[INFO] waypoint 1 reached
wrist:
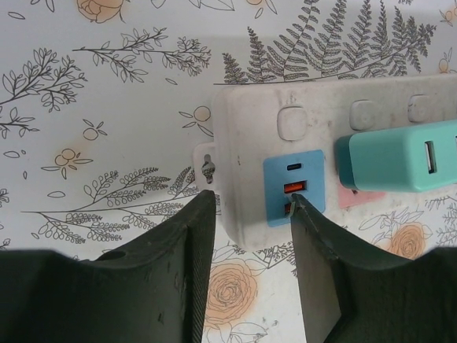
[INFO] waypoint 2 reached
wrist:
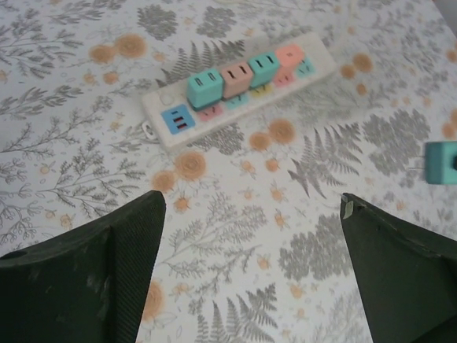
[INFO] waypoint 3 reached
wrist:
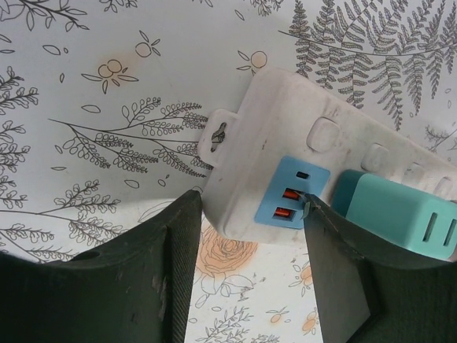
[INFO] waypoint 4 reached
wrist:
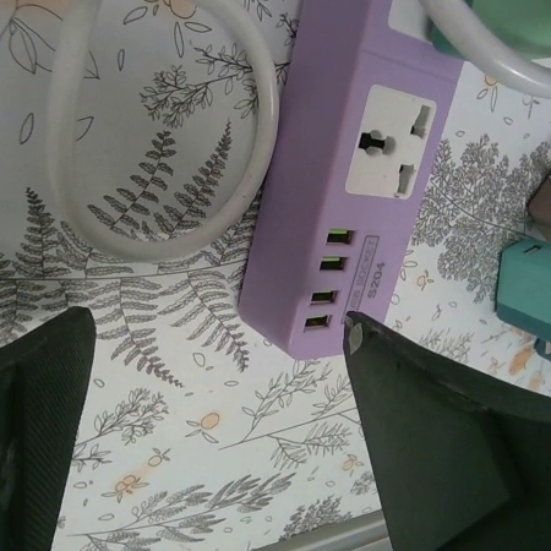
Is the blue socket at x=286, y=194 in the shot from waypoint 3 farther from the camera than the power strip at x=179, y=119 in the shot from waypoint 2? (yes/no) no
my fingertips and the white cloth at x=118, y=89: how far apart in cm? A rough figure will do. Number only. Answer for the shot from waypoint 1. 8
